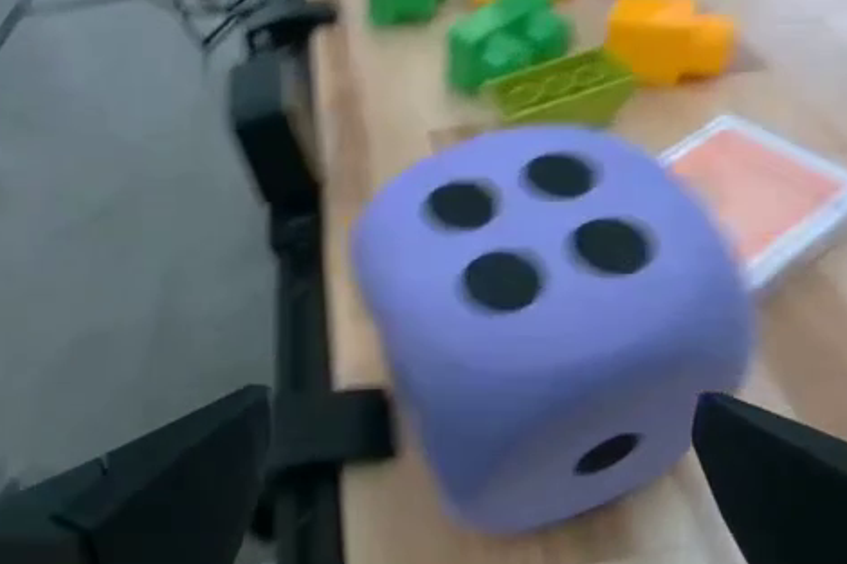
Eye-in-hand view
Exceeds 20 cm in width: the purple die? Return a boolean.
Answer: False
